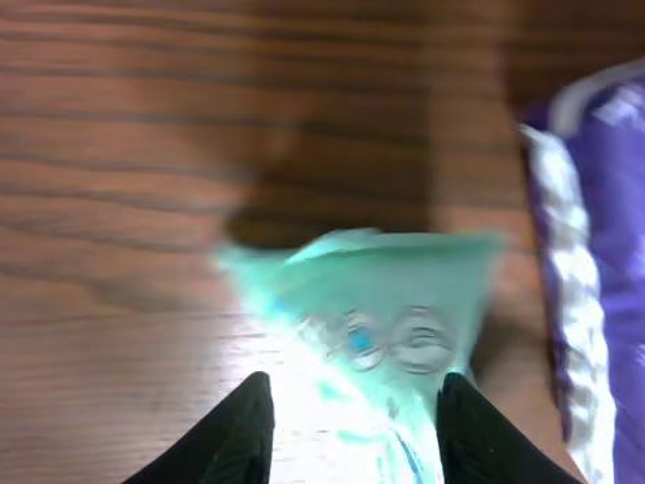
**Where along the depth axis is the surface at (36,226), counting from the camera?**
139 millimetres

**Where along the depth axis is the mint-green packet near (375,309), counting from the camera?**
138 millimetres

**Where along the depth axis is the surface at (194,433), counting from the camera?**
68 millimetres

**Where along the depth axis is the surface at (28,283), counting from the camera?**
143 millimetres

**Where along the depth axis is the surface at (622,320), counting from the camera?**
103 millimetres

